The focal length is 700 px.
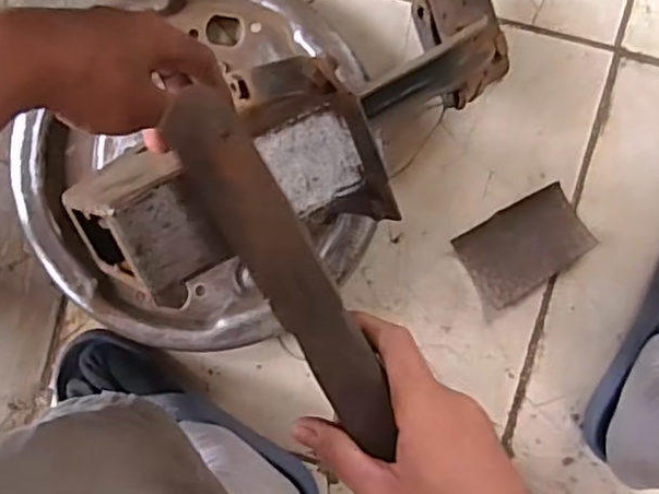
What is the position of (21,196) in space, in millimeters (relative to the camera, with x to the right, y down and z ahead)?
(-258, -43, 581)

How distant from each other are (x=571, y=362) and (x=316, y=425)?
0.345 meters

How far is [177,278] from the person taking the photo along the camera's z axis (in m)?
0.361

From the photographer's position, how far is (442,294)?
2.008 ft

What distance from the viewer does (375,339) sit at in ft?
1.126

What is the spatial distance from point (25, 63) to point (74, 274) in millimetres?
319

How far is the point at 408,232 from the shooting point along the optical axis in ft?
1.997

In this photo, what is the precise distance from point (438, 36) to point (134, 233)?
0.925 feet

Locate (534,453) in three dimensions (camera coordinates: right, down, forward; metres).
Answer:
(0.181, 0.182, 0.627)

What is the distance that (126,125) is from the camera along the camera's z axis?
336 mm

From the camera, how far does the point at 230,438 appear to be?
1.823 ft

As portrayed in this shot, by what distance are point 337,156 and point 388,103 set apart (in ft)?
0.402

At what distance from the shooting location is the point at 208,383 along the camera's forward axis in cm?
63.1

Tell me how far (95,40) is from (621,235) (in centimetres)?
47.0

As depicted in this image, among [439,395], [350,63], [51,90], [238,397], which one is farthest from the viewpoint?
[238,397]

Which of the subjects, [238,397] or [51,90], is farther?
[238,397]

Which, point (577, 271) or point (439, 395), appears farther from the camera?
point (577, 271)

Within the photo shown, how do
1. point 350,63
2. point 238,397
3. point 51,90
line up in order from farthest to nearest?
1. point 238,397
2. point 350,63
3. point 51,90

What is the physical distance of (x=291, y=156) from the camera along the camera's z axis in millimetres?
374

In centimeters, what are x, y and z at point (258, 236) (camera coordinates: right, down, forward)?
(-3.2, -0.5, 31.5)

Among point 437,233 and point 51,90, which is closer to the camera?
point 51,90

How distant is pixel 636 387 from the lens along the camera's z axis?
1.826 ft

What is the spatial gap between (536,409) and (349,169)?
345 millimetres
